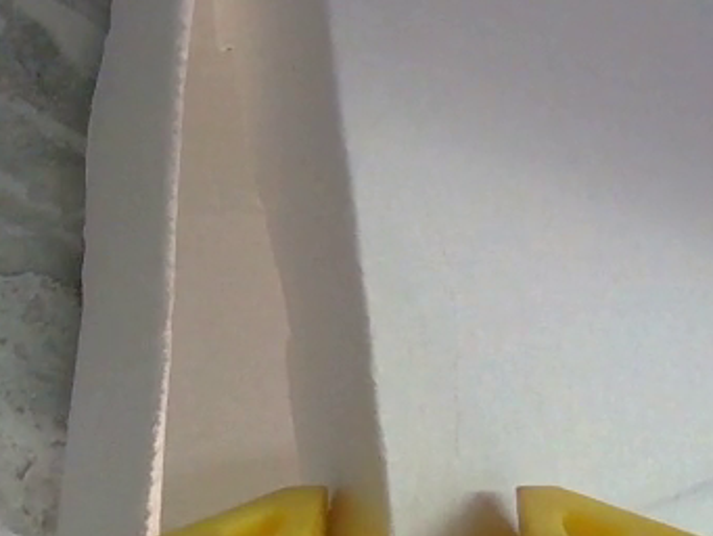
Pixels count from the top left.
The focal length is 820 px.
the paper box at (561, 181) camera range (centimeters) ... 12
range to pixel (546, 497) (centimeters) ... 8
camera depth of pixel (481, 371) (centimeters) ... 10
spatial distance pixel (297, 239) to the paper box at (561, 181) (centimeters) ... 4
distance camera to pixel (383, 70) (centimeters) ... 10
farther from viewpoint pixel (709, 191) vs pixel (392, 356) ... pixel (709, 191)
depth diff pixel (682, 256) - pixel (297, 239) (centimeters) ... 4
